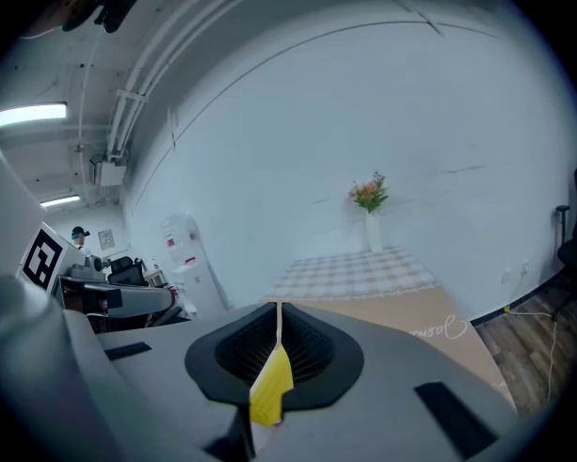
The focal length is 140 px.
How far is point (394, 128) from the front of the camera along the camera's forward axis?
0.517m

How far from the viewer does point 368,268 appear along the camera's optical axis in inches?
20.88

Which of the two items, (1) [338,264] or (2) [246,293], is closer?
(1) [338,264]

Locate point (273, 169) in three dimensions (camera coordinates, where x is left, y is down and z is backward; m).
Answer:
(0.089, -0.366, -0.812)

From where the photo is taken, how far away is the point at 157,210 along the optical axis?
158.6 centimetres

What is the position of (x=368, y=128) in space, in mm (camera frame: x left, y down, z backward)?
(-399, -507, -569)

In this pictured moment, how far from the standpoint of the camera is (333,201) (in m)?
0.724

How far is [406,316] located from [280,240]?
2.433ft

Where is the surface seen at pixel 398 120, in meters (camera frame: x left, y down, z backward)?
(-0.544, -0.538, -0.498)

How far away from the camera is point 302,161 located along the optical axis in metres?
0.736

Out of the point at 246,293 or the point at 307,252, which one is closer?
the point at 307,252

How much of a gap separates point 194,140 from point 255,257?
119.4 centimetres

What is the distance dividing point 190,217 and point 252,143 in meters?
0.944

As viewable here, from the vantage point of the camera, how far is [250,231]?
0.976 m

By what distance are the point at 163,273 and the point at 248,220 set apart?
2363 millimetres

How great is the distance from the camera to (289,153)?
0.753 m

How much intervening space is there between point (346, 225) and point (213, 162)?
3.510 ft

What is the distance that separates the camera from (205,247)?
48.99 inches

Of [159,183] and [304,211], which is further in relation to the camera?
[159,183]

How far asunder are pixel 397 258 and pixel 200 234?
4.870ft

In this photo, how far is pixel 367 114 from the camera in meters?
0.549

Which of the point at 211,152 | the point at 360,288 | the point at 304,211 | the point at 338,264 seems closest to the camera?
the point at 360,288

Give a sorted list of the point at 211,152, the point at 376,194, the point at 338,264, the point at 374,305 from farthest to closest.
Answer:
the point at 211,152, the point at 338,264, the point at 376,194, the point at 374,305
